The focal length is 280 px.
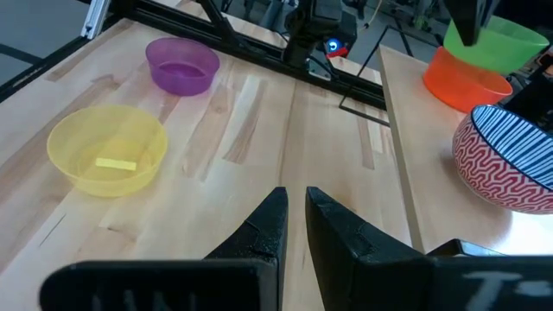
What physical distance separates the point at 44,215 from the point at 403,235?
44.9 centimetres

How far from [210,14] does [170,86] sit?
0.597ft

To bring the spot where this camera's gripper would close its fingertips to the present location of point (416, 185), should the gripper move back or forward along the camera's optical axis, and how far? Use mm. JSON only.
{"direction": "forward", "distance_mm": 160}

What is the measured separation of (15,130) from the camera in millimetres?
332

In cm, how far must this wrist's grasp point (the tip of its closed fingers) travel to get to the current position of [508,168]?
22.5

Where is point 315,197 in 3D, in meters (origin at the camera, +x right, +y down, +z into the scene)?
(0.014, 0.014, 0.096)

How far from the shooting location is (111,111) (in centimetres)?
35.4

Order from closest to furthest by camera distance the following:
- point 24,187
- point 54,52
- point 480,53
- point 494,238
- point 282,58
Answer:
point 494,238 → point 24,187 → point 480,53 → point 54,52 → point 282,58

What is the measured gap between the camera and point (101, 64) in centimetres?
45.1

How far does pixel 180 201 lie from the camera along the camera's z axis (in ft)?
1.117

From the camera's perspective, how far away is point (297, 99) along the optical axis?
56.2 centimetres

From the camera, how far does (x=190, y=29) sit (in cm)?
57.4

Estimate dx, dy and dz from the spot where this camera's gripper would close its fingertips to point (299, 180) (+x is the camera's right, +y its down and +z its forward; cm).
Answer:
(2.5, 2.0, 31.4)

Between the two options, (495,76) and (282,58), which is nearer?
(495,76)

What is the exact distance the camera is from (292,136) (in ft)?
1.584

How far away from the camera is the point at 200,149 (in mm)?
404

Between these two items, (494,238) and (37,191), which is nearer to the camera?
(494,238)

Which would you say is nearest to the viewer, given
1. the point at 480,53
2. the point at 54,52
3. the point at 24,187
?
the point at 24,187

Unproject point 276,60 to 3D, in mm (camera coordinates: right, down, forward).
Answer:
(1, -202, 599)

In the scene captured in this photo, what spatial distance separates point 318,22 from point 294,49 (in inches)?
3.39

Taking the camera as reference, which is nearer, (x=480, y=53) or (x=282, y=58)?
(x=480, y=53)

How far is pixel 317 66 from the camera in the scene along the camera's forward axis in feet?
2.050

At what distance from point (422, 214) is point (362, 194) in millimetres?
200

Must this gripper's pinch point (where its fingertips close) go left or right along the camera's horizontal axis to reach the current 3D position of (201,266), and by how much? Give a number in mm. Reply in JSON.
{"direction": "left", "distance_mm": 20}

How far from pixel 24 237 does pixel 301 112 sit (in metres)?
0.427

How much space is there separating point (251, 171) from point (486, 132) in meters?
0.288

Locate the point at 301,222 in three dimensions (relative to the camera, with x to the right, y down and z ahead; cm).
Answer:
(3.4, 8.9, 37.4)
